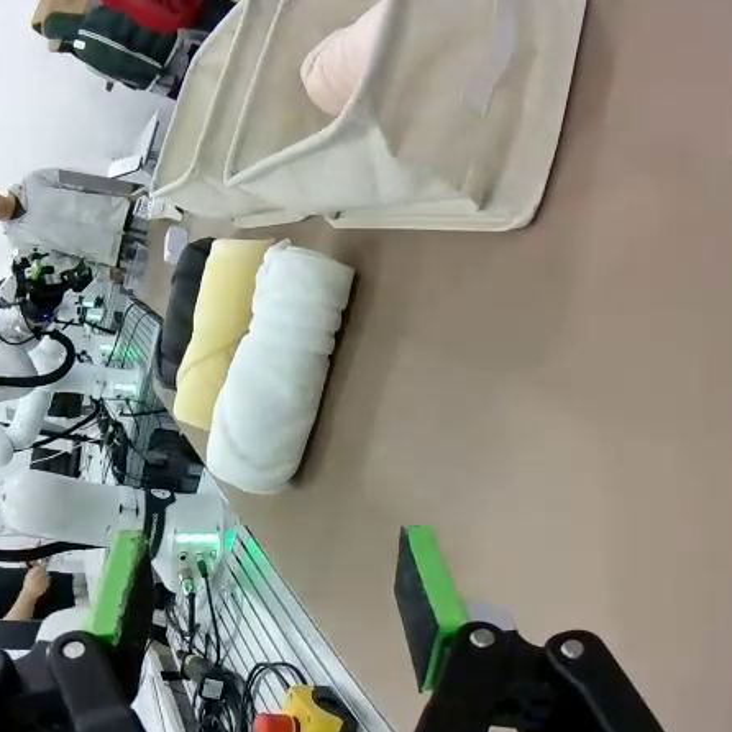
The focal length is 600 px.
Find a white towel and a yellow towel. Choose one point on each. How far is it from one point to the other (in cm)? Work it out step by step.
White towel: at (266, 411), depth ≈ 48.4 cm
Yellow towel: at (228, 279), depth ≈ 63.3 cm
Difference in the image plane ≈ 14.7 cm
Depth difference = 63.3 − 48.4 = 14.9 cm
Distance = √(difference in the image plane² + depth difference²) = √(14.7² + 14.9²) = 20.9 cm
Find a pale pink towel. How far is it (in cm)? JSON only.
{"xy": [335, 66], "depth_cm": 42.7}
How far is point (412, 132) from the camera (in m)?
0.281
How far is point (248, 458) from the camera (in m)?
0.490
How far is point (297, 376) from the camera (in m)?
0.481
